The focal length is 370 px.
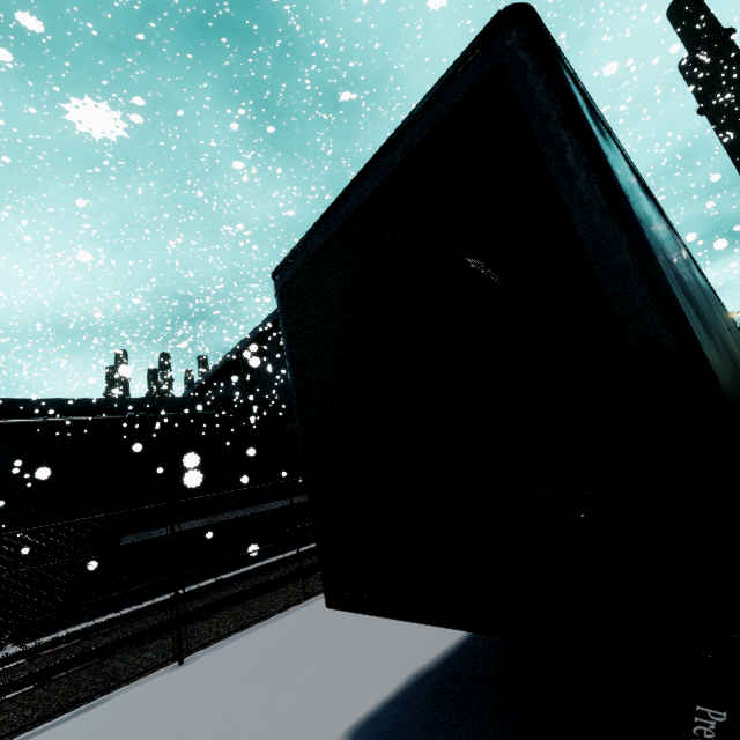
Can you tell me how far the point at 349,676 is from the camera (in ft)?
14.5

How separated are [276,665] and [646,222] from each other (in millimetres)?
6418

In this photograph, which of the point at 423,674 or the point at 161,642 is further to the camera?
the point at 161,642

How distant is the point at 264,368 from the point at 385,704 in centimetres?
3053

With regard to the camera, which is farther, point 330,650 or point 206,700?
point 330,650

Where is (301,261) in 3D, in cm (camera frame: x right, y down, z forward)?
(-58, -92, 313)

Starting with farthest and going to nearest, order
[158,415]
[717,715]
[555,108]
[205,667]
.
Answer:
[158,415]
[205,667]
[717,715]
[555,108]

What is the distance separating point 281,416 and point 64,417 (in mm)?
13556

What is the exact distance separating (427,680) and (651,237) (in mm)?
3586

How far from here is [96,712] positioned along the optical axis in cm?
422

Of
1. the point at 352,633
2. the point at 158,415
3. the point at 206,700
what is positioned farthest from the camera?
the point at 158,415

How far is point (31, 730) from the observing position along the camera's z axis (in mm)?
4125

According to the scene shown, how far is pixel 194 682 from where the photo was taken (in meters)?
4.54

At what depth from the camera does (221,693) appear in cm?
423

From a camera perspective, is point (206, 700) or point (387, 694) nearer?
point (387, 694)

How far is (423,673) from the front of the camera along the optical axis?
321 centimetres

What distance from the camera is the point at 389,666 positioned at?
4.46 metres

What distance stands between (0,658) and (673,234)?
11.4m

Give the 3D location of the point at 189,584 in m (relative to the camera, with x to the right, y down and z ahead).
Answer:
(-4.94, 5.86, 10.10)

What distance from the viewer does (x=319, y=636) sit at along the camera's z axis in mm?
5707

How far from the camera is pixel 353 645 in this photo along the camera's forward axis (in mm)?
5262

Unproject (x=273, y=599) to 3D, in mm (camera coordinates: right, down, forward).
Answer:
(-1802, 4284, 6906)

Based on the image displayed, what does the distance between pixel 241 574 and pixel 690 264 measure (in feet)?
34.0
